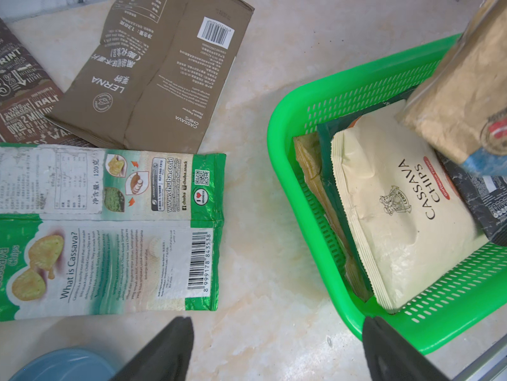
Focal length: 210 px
**Compute the distance between the fingertips and the light green bag at (x=92, y=231).**
10.2 in

